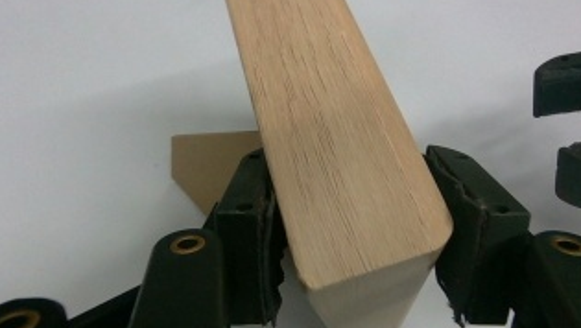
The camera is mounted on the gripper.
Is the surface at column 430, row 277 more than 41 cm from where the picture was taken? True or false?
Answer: False.
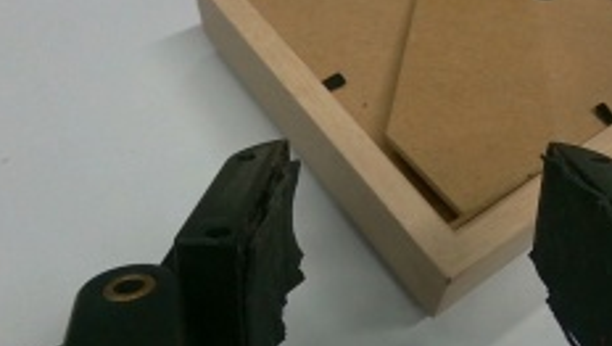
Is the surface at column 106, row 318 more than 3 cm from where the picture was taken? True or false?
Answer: True.
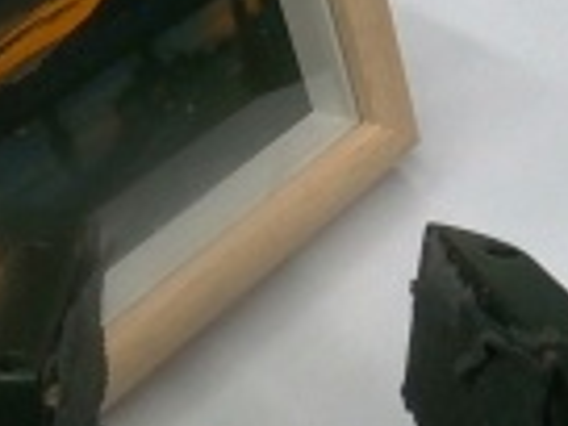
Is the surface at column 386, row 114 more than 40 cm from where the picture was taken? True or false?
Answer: False.
